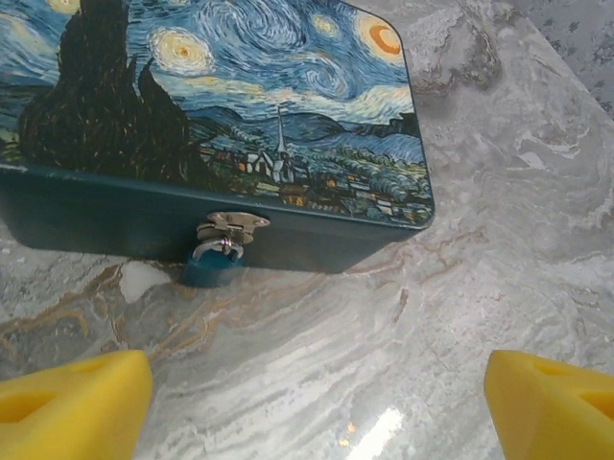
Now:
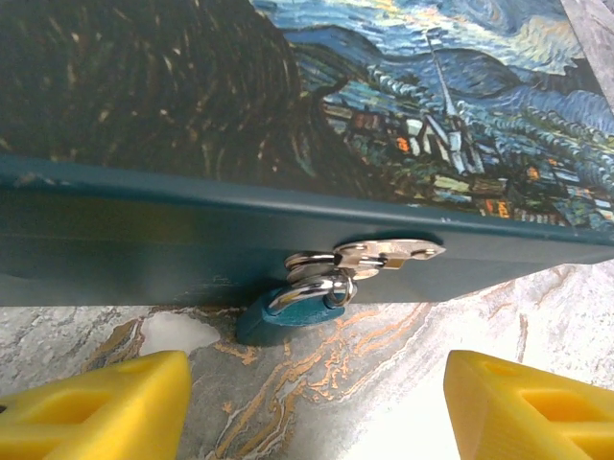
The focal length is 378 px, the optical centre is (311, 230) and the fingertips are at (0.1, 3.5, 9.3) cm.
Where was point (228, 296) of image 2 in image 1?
[173, 252]
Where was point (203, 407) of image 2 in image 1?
[155, 319]
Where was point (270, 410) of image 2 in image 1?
[198, 326]
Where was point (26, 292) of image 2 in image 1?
[56, 239]
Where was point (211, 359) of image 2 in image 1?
[162, 292]
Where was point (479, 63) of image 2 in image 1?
[313, 120]
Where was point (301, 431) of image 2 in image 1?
[217, 342]
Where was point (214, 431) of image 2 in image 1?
[160, 333]
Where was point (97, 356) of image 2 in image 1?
[94, 282]
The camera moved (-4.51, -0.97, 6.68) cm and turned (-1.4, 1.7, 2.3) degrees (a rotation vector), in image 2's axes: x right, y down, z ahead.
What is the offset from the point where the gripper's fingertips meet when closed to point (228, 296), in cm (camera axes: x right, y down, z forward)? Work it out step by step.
Match in image 1: (173, 252)
Lens distortion: small
With the camera's turn undone = (173, 252) rotated by (1.4, -1.7, -2.3) degrees = (161, 249)
Parallax in x = 161 − 228 = -67 px
Pixels from centre = 161 − 311 = -150 px
Depth = (focal length × move right − pixels from centre × move ahead) / parallax = (378 × (-4.51) − (-150) × 6.68) / (-67) = (-1704.78 − (-1002)) / (-67) = -702.78 / (-67) = 10.5 cm
Right of the camera = (x − centre x) × depth / focal length = (228 − 311) × 10.5 / 378 = -2.3 cm
Down from the camera = (y − centre y) × depth / focal length = (296 − 230) × 10.5 / 378 = 1.8 cm
From the fingertips = (right, down, depth) − fingertips = (-2.3, 1.8, 10.5) − (0.1, 3.5, 9.3) = (-2.4, -1.7, 1.2) cm
Between the fingers? no
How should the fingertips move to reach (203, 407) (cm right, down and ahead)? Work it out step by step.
Match in image 1: (155, 319)
Lens distortion: small
With the camera's turn undone = (155, 319) rotated by (1.4, -1.7, -2.3) degrees = (146, 317)
Parallax in y = 317 − 407 = -90 px
Pixels from centre = 317 − 230 = 87 px
Depth = (focal length × move down − pixels from centre × move ahead) / parallax = (378 × (-0.97) − 87 × 6.68) / (-90) = (-366.66 − 581.16) / (-90) = -947.82 / (-90) = 10.5 cm
Right of the camera = (x − centre x) × depth / focal length = (203 − 311) × 10.5 / 378 = -3.0 cm
Down from the camera = (y − centre y) × depth / focal length = (407 − 230) × 10.5 / 378 = 4.9 cm
From the fingertips = (right, down, depth) − fingertips = (-3.0, 4.9, 10.5) − (0.1, 3.5, 9.3) = (-3.1, 1.4, 1.2) cm
Between the fingers? no
